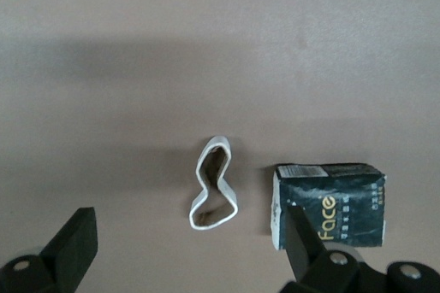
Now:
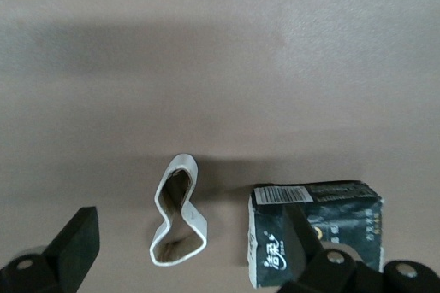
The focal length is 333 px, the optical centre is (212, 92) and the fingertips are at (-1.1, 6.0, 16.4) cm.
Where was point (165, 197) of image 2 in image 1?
[203, 171]
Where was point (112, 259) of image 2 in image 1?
[156, 224]
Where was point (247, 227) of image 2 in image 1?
[271, 199]
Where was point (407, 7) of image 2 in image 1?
[408, 19]
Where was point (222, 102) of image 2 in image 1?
[252, 93]
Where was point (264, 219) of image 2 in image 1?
[288, 189]
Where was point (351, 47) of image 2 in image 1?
[361, 50]
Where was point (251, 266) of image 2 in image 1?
[274, 232]
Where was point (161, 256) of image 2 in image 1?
[198, 222]
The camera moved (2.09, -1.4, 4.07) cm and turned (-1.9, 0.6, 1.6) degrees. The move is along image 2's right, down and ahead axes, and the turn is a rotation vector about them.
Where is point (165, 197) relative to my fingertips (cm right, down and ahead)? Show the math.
In image 1: (203, 171)
Lens distortion: small
With the camera's turn undone = (203, 171) rotated by (1.9, -0.6, -1.6) degrees = (202, 160)
Shift in x = 202 - 165 = 37 px
Pixels from centre = 202 - 212 = -10 px
Depth = (focal length · move right - pixels from centre · move ahead) / shift = (333 · 2.09 - (-10) · 4.07) / 37 = (695.97 - (-40.7)) / 37 = 736.67 / 37 = 19.9 cm
Right of the camera = (x - centre x) · depth / focal length = (165 - 212) · 19.9 / 333 = -2.8 cm
Down from the camera = (y - centre y) · depth / focal length = (197 - 92) · 19.9 / 333 = 6.3 cm
Offset = (right, down, depth) - fingertips = (-2.8, 6.3, 19.9) - (-1.1, 6.0, 16.4) = (-1.7, 0.3, 3.5) cm
Between the fingers? no
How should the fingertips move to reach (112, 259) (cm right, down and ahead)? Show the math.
In image 1: (156, 224)
Lens distortion: small
With the camera's turn undone = (156, 224) rotated by (1.9, -0.6, -1.6) degrees = (157, 213)
Shift in y = 213 - 259 = -46 px
Pixels from centre = 213 - 92 = 121 px
Depth = (focal length · move down - pixels from centre · move ahead) / shift = (333 · (-1.4) - 121 · 4.07) / (-46) = (-466.2 - 492.47) / (-46) = -958.67 / (-46) = 20.8 cm
Right of the camera ≈ -6.3 cm
Down from the camera ≈ 10.6 cm
Offset = (right, down, depth) - fingertips = (-6.3, 10.6, 20.8) - (-1.1, 6.0, 16.4) = (-5.2, 4.6, 4.4) cm
Between the fingers? no
